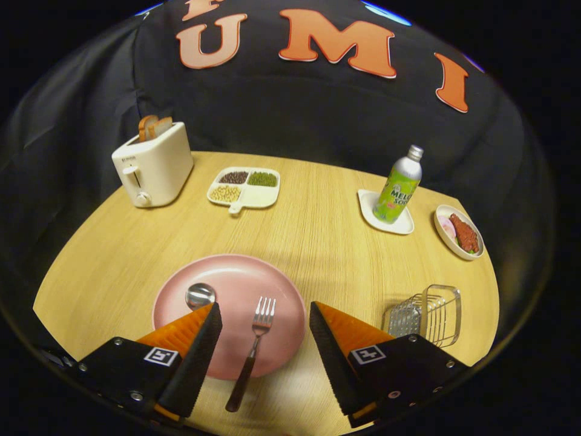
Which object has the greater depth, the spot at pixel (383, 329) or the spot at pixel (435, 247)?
The spot at pixel (435, 247) sits farther back.

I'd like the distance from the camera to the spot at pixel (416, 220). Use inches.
About 17.2 inches from the camera.

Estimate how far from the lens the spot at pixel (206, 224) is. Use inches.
Roughly 14.4 inches from the viewpoint.

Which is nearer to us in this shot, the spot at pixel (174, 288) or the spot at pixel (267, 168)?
It's the spot at pixel (174, 288).

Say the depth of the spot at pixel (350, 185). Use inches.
Estimated at 21.1 inches.

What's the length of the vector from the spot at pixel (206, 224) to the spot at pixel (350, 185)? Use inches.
Just about 15.6 inches.

